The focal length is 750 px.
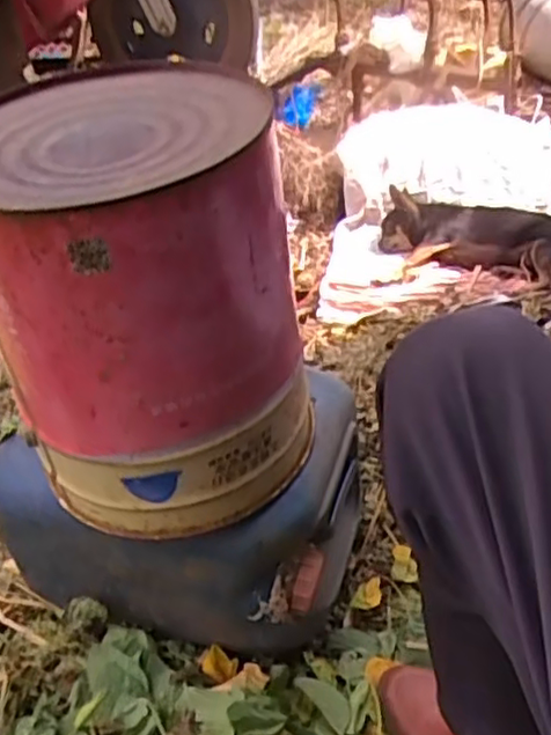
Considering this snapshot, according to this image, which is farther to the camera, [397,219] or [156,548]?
[397,219]

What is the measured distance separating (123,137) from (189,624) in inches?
20.45

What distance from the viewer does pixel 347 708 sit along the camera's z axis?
787mm

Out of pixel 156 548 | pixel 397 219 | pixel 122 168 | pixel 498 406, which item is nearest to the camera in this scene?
pixel 498 406

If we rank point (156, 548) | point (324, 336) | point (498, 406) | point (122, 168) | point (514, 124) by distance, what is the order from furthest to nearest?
point (514, 124), point (324, 336), point (156, 548), point (122, 168), point (498, 406)

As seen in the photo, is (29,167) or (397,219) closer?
(29,167)

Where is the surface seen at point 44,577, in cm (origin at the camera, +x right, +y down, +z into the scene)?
(-26.7, 24.2, 84.8)

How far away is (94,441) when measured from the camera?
620mm

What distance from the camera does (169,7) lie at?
8.566 ft

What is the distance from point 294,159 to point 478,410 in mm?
1549

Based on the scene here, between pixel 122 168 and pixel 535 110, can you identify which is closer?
pixel 122 168

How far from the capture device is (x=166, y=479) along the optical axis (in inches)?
25.70

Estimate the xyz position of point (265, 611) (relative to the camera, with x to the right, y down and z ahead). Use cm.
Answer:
(-1.0, 25.1, 75.3)

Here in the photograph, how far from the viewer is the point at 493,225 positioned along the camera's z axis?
156.6cm

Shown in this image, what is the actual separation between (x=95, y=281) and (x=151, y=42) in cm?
244.1

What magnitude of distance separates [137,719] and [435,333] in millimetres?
513

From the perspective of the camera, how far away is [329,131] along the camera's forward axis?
230.5cm

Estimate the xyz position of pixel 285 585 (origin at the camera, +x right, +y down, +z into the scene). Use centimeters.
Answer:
(1.0, 22.3, 75.4)

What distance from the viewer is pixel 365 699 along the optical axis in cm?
79.5

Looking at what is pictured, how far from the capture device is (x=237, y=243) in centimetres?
57.0

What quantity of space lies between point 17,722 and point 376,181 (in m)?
1.324

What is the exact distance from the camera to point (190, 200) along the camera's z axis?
20.05 inches

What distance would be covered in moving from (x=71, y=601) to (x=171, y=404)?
0.373 metres
